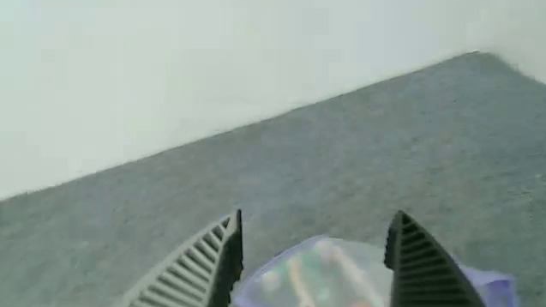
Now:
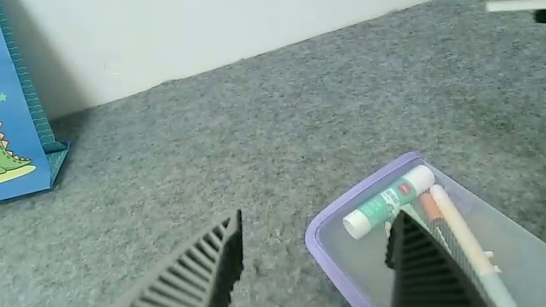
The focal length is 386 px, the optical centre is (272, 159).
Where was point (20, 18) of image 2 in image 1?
out of view
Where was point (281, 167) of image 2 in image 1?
hidden
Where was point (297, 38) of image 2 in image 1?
[157, 148]
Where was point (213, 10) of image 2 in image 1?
[65, 128]
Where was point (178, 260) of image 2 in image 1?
on the gripper
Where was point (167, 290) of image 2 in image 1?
on the gripper
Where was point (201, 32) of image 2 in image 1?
[52, 148]
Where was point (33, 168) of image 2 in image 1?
out of view
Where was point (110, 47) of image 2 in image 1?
out of view
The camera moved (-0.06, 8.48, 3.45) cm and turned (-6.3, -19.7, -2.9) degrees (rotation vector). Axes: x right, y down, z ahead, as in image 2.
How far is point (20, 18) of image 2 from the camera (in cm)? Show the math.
In image 1: out of view, so can't triangulate
Depth: about 44.8 cm
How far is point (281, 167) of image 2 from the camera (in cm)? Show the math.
In image 1: hidden, so can't triangulate
Depth: about 38.1 cm
